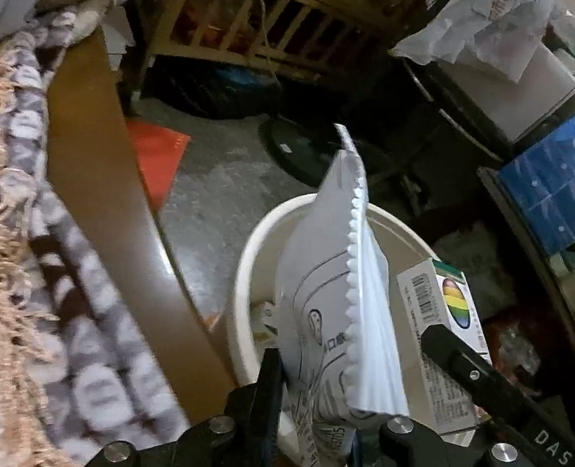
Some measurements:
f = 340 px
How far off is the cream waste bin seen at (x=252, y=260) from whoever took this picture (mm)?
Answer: Around 230 millimeters.
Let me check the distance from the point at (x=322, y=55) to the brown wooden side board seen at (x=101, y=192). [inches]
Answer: It comes to 41.0 inches.
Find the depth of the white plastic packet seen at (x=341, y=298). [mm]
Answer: Close to 79 millimeters.
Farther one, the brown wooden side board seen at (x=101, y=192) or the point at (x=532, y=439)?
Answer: The brown wooden side board seen at (x=101, y=192) is deeper.
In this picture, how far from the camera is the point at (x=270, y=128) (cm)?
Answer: 113.4 centimeters or so.
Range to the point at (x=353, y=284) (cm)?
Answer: Estimated at 7.9 centimeters.
